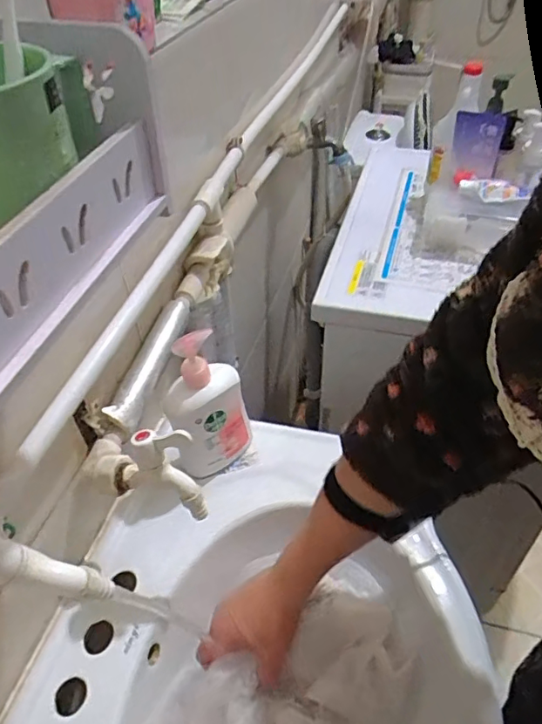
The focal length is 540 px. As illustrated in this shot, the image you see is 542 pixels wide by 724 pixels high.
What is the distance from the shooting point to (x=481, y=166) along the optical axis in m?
0.89

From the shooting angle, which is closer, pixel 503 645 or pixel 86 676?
pixel 86 676

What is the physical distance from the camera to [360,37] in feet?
5.09

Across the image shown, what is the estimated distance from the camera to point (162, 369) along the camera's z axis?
634 mm

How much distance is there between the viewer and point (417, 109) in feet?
4.94

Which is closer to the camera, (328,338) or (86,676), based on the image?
(86,676)

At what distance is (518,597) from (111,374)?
1.21 metres

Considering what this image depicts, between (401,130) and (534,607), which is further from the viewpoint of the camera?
(401,130)

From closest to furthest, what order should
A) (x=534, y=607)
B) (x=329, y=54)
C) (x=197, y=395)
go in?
(x=197, y=395) < (x=534, y=607) < (x=329, y=54)

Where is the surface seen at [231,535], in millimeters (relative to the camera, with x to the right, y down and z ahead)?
(-46, 199, 621)

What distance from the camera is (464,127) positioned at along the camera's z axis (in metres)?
0.88

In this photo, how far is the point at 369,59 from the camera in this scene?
242.4cm

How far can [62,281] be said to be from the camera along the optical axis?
28.1 cm

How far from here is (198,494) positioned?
0.52 m

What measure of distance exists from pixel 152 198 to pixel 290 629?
0.42 metres

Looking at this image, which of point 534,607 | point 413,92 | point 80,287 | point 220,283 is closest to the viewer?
point 80,287

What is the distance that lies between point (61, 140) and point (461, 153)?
2.581 ft

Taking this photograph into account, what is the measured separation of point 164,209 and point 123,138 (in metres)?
0.06

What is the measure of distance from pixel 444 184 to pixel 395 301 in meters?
0.26

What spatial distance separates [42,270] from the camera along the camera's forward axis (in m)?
0.27

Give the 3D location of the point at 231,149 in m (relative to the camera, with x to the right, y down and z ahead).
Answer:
(-0.060, -0.319, 0.812)

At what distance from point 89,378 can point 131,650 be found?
0.27m

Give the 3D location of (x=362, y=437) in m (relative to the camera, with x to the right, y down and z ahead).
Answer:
(0.077, 0.064, 0.455)
